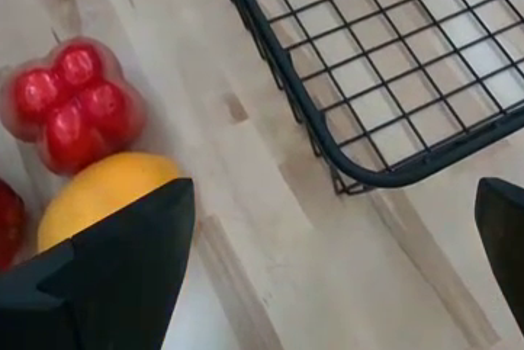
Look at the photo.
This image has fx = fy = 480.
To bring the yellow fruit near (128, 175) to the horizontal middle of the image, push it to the right.
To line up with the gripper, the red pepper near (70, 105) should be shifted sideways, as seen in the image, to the right.
